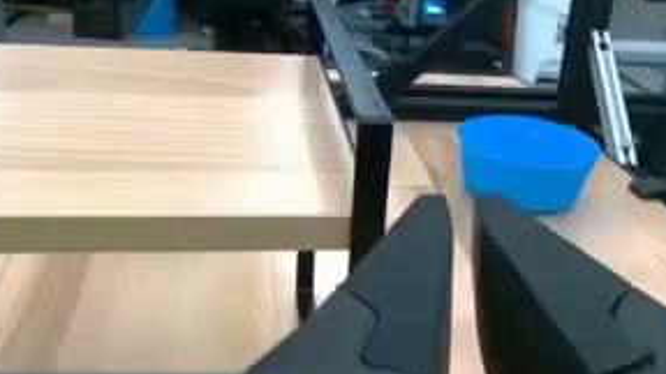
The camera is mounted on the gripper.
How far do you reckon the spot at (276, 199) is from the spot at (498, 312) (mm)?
158
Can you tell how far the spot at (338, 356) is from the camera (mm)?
64
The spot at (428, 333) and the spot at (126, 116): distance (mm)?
257
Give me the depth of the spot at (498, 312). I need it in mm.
89
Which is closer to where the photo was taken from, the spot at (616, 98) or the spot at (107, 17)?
spot at (616, 98)
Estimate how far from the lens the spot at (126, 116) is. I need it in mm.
305
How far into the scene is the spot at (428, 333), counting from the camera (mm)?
68
